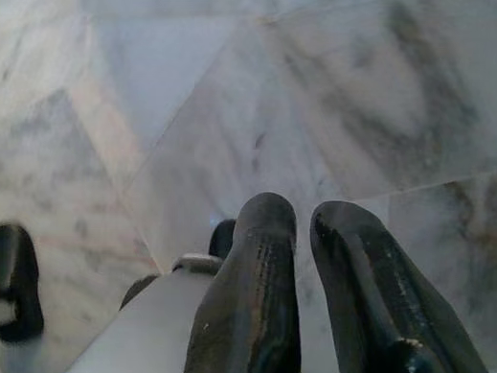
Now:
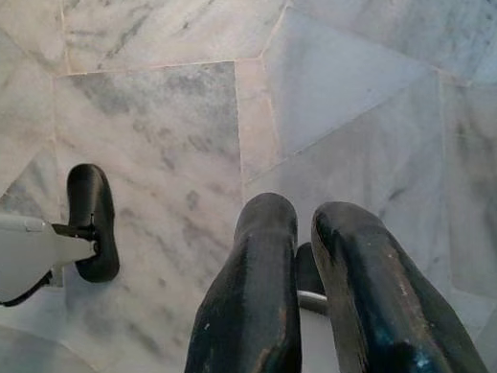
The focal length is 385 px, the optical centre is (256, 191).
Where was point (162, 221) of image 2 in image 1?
[62, 260]
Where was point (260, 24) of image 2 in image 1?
[72, 44]
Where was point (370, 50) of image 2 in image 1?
[179, 25]
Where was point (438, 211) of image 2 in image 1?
[302, 139]
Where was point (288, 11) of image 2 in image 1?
[93, 20]
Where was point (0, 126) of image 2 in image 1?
out of view
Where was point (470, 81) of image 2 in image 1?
[277, 15]
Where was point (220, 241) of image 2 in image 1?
[122, 255]
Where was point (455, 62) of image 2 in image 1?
[257, 4]
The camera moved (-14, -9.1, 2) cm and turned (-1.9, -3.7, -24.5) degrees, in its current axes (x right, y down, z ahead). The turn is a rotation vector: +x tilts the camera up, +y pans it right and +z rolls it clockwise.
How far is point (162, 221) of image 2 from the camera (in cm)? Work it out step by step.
Same point in image 1: (62, 260)
Lens distortion: small
Corrected for the turn = (62, 260) rotated by (1.9, 3.7, 24.5) degrees = (84, 167)
Parallax in x = 84 - 162 = -78 px
Pixels from centre = 84 - 256 = -172 px
Depth = (focal length × move right - pixels from centre × move ahead) / parallax = (385 × (-14) - (-172) × 2) / (-78) = (-5390 - (-344)) / (-78) = -5046 / (-78) = 64.7 cm
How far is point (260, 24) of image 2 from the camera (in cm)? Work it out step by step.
Same point in image 1: (72, 44)
Lens distortion: small
Corrected for the turn = (72, 44) rotated by (1.9, 3.7, 24.5) degrees = (177, -25)
Parallax in x = 177 - 260 = -83 px
Pixels from centre = 177 - 256 = -79 px
Depth = (focal length × move right - pixels from centre × move ahead) / parallax = (385 × (-14) - (-79) × 2) / (-83) = (-5390 - (-158)) / (-83) = -5232 / (-83) = 63.0 cm
